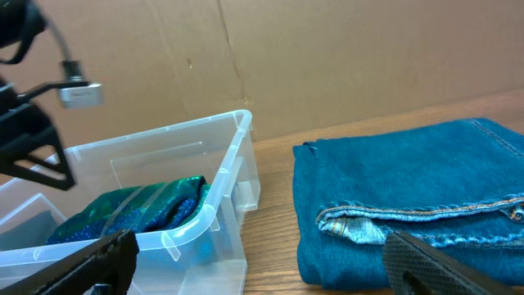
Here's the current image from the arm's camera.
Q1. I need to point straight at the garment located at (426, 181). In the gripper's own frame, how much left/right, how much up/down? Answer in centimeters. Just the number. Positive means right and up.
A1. (+18.9, -9.0)

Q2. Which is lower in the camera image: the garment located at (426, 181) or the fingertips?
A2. the fingertips

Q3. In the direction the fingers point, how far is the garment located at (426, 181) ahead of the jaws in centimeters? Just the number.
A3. 18.6

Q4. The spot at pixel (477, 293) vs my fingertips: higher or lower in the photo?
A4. lower

